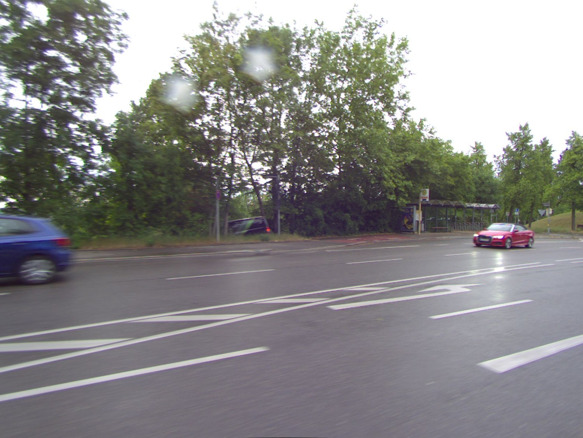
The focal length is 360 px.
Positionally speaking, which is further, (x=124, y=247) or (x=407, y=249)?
(x=407, y=249)

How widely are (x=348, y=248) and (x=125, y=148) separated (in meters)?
10.3

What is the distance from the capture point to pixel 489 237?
67.3 feet

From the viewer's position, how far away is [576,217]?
60.1 m

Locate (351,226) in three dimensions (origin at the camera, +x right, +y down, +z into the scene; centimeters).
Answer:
(450, 52, 2718)

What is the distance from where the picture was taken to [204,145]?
657 inches

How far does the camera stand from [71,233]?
786 cm

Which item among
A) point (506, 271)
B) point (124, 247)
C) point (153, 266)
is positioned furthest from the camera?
point (124, 247)

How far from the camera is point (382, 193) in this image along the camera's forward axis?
90.6 ft

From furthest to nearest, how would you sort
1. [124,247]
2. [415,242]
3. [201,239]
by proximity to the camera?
[415,242] > [201,239] > [124,247]

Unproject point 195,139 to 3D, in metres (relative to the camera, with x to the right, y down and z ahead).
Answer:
(-4.37, -3.45, 16.29)

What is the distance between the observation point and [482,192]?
40740mm

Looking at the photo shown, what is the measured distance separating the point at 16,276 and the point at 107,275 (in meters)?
1.83

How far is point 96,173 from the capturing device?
54.8 ft

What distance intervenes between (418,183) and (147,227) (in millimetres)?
21066

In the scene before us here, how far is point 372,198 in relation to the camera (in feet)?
90.1

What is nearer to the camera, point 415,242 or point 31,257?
point 31,257

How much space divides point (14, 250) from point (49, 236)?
0.65m

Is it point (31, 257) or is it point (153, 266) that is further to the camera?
point (153, 266)

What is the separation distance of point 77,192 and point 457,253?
16.8 metres

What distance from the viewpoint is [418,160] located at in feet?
93.2

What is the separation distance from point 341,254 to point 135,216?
939cm

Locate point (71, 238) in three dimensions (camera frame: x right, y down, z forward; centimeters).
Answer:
(-484, 41, 785)
